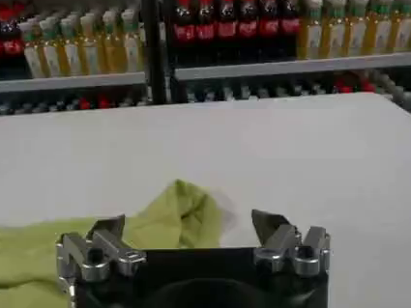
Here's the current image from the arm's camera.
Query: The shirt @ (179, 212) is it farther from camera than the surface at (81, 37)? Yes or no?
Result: no
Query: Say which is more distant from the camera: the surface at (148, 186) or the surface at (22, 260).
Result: The farther one is the surface at (148, 186).
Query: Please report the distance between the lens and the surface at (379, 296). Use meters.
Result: Around 0.279 meters.
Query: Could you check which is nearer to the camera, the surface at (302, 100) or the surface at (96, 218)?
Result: The closer one is the surface at (96, 218).
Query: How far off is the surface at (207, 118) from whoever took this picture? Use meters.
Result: Roughly 0.608 meters from the viewpoint.
